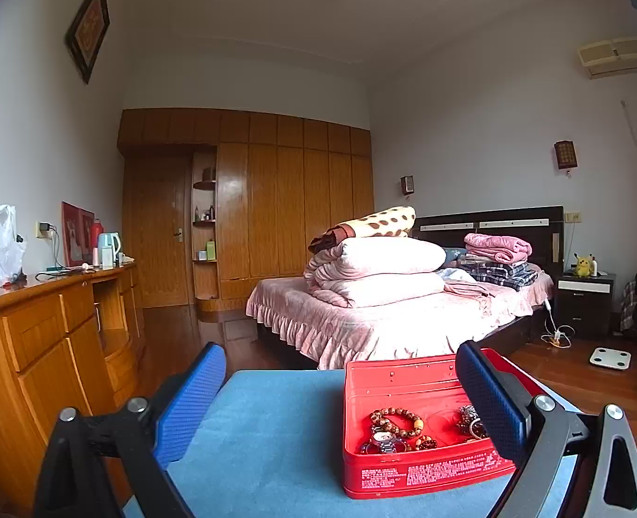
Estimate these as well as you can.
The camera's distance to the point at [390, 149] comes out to 12.5 feet.
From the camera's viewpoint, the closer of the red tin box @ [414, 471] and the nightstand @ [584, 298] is the red tin box.
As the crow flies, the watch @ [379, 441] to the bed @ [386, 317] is 2.8 feet.
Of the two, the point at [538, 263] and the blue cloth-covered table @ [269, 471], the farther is the point at [538, 263].
